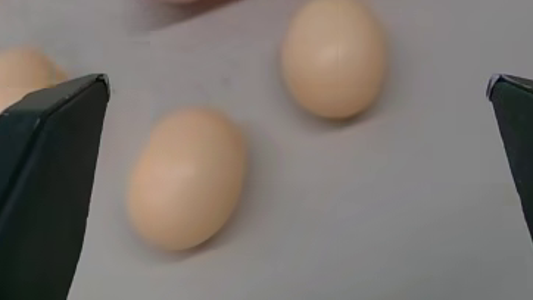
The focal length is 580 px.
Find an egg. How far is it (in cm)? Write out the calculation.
Position in the image: (187, 181)
Edges: (155, 246), (221, 113)
Size in the image = √((221 - 155)² + (246 - 113)²) = 148 px
Actual size ≈ 4.7 cm
Distance = focal length · actual size / size in the image = 580 · 4.7 / 148 = 18.4 cm
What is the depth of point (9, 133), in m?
0.073
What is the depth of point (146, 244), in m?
0.188
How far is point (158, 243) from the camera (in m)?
0.181
